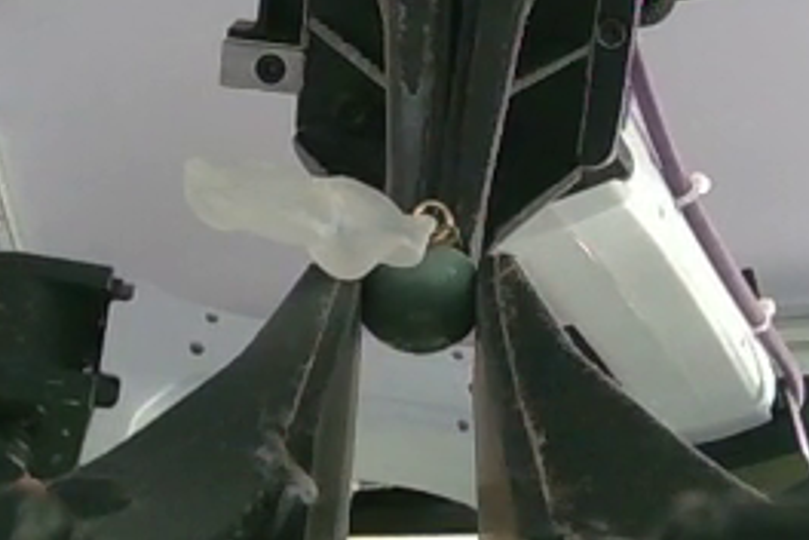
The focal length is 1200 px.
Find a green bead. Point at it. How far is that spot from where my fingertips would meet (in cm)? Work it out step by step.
Where the fingertips would meet: pixel (402, 276), depth ~ 14.9 cm
Green bead: pixel (415, 308), depth ~ 13.6 cm
Forward = object depth - fingertip depth = 13.6 - 14.9 = -1.3 cm
Right of the fingertips ~ 0.2 cm
Down from the fingertips ~ 0.2 cm
Straight-line distance = sqrt(forward**2 + right**2 + down**2) = sqrt((-1.3)**2 + 0.2**2 + 0.2**2) = 1.3 cm
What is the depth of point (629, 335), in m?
0.441
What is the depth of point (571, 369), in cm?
10.3
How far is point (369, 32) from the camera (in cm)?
20.9
